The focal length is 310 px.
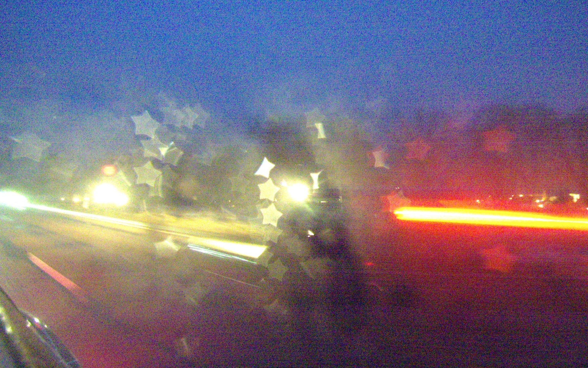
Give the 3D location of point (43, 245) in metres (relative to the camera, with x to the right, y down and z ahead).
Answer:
(-6.72, 1.66, 8.36)

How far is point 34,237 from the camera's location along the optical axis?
389 inches

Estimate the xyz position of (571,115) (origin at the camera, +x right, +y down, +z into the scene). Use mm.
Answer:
(39299, -9119, 42599)

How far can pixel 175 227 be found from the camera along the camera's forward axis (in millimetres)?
10611

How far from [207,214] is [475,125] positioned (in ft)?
187

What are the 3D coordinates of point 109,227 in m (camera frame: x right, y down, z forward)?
(-7.09, 1.68, 12.02)

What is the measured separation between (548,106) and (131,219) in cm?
5721

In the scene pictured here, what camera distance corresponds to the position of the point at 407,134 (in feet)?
174

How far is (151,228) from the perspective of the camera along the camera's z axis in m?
11.2

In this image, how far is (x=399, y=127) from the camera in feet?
189

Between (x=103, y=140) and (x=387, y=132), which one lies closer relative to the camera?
(x=103, y=140)

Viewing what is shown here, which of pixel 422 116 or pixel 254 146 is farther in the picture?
pixel 254 146

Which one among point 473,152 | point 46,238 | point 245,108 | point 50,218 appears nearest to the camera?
point 245,108

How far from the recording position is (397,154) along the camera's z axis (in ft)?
189

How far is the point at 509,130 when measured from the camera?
43.8m

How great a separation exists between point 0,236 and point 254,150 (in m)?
51.0

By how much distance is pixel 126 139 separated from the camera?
1842 cm

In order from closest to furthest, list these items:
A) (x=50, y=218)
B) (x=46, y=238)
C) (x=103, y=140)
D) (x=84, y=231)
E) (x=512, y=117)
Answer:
(x=46, y=238) < (x=84, y=231) < (x=50, y=218) < (x=103, y=140) < (x=512, y=117)

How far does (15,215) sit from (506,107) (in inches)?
2222

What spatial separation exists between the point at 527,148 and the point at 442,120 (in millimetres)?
15721

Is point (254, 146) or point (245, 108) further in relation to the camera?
point (254, 146)

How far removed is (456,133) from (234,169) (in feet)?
159

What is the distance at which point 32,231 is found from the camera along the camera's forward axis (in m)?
11.5
